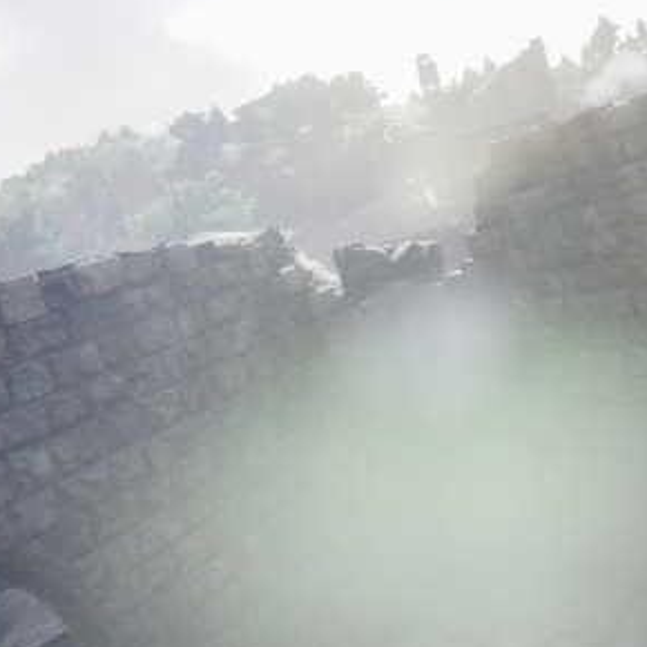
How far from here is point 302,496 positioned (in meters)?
10.2

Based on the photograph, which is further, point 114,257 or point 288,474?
point 288,474

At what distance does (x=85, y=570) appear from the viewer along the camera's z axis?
8.18m

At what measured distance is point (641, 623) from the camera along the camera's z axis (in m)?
9.59

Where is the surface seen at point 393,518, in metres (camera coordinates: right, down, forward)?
(1.17, 3.00, 11.45)

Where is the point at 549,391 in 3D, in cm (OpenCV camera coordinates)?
(344, 101, 1050)

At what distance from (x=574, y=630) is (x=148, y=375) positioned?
21.9ft

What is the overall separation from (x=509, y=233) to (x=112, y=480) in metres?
6.05

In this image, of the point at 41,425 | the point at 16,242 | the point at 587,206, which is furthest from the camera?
the point at 16,242

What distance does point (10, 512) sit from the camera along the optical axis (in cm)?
769

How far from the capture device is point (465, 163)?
36.6 meters

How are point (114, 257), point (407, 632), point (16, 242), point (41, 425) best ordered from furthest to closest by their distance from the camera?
point (16, 242)
point (407, 632)
point (114, 257)
point (41, 425)

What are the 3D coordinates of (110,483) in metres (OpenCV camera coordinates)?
(-2.21, 1.67, 8.39)

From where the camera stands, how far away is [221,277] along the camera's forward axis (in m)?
9.74

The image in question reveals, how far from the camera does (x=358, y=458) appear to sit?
36.2ft

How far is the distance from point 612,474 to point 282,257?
23.5ft

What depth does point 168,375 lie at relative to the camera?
9008 mm

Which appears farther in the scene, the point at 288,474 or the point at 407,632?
the point at 407,632

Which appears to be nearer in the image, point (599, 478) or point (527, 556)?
point (599, 478)

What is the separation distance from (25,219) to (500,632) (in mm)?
70747

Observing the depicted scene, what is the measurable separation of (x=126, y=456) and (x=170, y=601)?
1.75m

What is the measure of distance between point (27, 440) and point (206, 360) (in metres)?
2.23

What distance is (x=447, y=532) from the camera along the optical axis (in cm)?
1222
